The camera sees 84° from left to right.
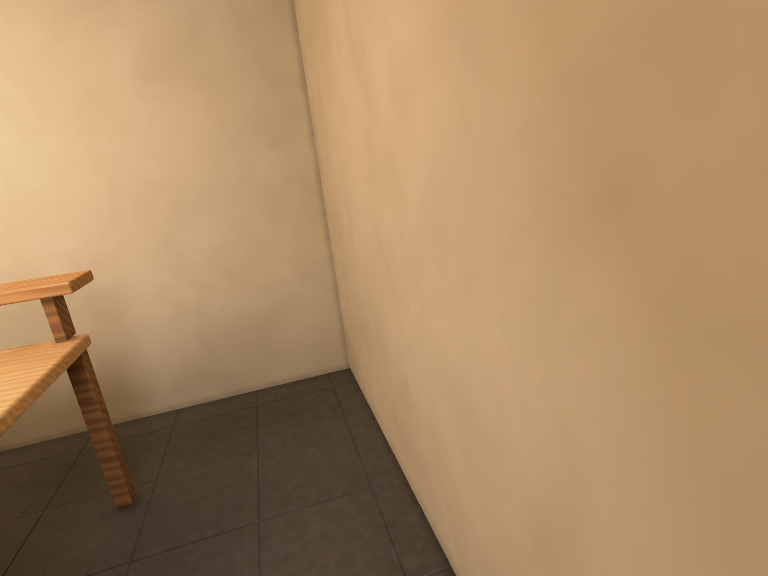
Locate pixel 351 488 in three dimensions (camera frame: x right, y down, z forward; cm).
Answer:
(-13.4, 82.4, 175.9)

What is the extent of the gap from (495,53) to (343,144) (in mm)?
1171

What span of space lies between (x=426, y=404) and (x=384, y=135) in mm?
798

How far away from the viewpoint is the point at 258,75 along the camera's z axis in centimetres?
225.6

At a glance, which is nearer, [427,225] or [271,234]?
[427,225]

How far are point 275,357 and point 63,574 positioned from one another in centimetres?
135.7

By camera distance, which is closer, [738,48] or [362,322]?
[738,48]

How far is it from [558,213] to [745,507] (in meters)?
0.36

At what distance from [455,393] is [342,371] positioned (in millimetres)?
1808

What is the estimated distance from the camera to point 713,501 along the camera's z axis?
422 mm

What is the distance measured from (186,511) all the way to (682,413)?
6.184 ft

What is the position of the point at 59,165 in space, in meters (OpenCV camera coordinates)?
(-1.596, -0.602, 2.104)

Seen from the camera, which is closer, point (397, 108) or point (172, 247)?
point (397, 108)

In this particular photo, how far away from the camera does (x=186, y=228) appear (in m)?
2.33

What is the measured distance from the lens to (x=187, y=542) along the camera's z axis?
1592 mm

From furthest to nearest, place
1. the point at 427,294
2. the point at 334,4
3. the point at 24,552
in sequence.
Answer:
the point at 24,552
the point at 334,4
the point at 427,294

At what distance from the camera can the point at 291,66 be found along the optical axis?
7.515ft

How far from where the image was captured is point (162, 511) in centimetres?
176.0

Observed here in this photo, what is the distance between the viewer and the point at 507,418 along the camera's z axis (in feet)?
2.65

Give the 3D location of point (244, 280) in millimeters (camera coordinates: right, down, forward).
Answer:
(-811, -44, 2488)

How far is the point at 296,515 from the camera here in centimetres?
165.5

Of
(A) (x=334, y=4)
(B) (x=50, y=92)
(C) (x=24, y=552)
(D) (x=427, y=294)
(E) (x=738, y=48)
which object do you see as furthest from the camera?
(B) (x=50, y=92)

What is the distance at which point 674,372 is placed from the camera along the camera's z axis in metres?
0.44
